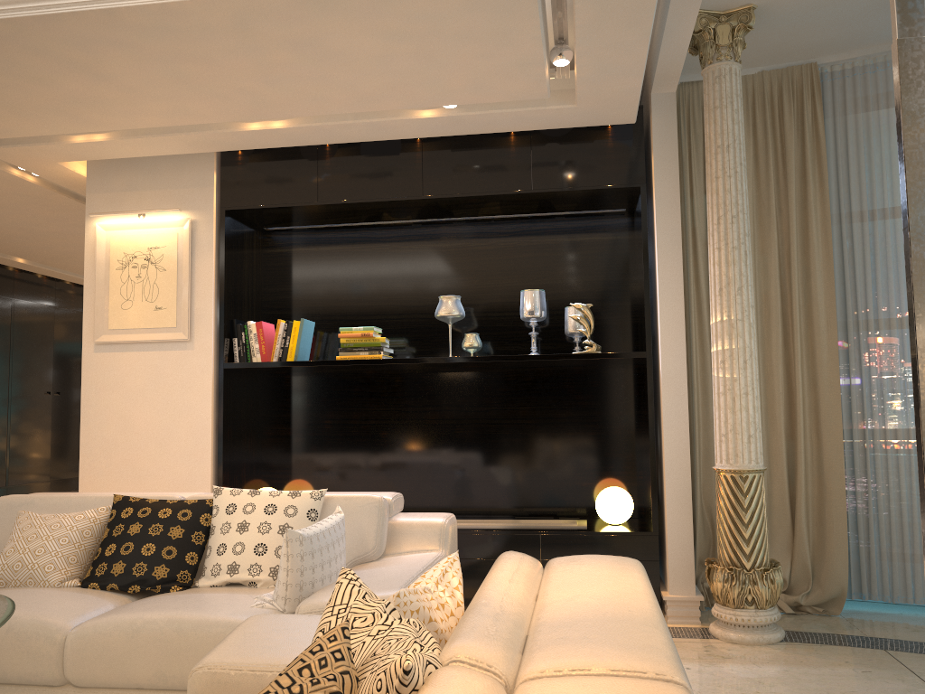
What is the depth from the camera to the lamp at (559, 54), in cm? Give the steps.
Edges: (549, 55), (573, 55)
Physical size parallel to the image plane ≈ 11.2 cm
Size in the image = 573 - 549 = 24 px
Focal length ≈ 800 px
Depth = focal length · physical size / size in the image = 800 · 11.2 / 24 = 373.3 cm
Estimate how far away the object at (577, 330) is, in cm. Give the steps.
Edges: (578, 303), (577, 352)
Physical size parallel to the image plane ≈ 29.2 cm
Size in the image = √((578 - 577)² + (352 - 303)²) = 49 px
Depth = focal length · physical size / size in the image = 800 · 29.2 / 49 = 476.7 cm
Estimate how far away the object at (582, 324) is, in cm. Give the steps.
Edges: (575, 302), (585, 352)
Physical size parallel to the image plane ≈ 28.5 cm
Size in the image = √((585 - 575)² + (352 - 302)²) = 51 px
Depth = focal length · physical size / size in the image = 800 · 28.5 / 51 = 447.1 cm
